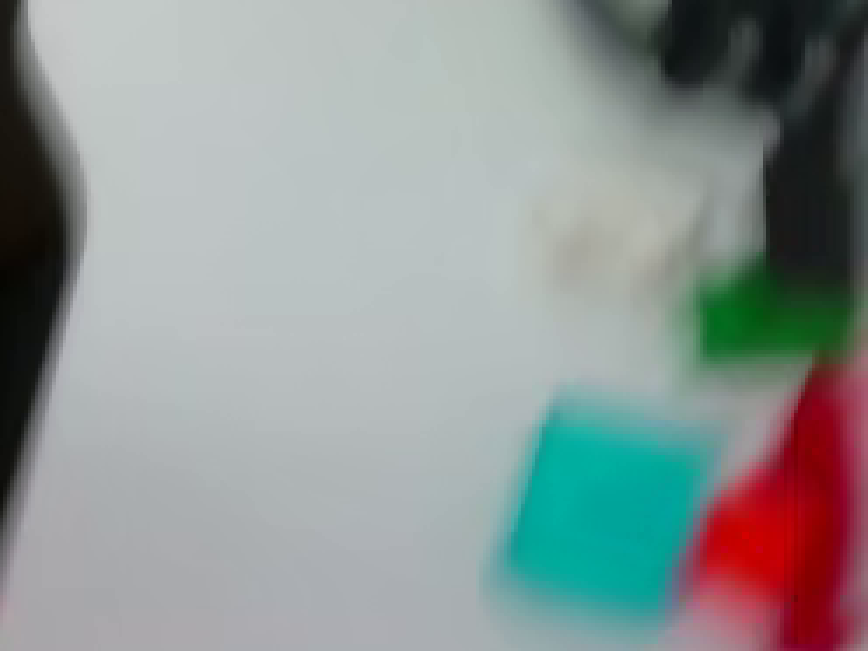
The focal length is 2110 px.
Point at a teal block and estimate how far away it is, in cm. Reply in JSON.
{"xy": [617, 481], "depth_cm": 35.9}
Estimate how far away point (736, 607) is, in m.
0.355
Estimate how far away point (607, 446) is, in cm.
36.3
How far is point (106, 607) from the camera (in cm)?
36.1
